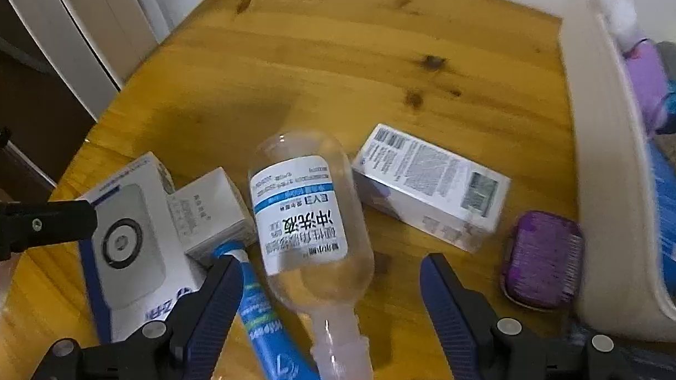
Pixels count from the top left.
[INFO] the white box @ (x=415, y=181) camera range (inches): 7.0
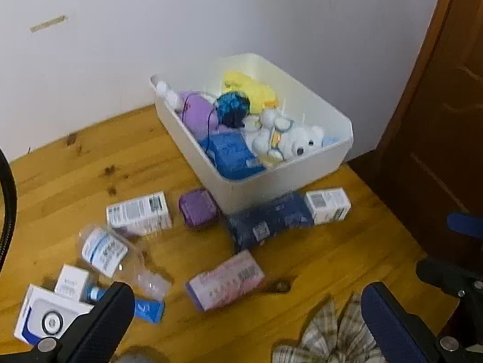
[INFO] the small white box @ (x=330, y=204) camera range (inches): 14.8
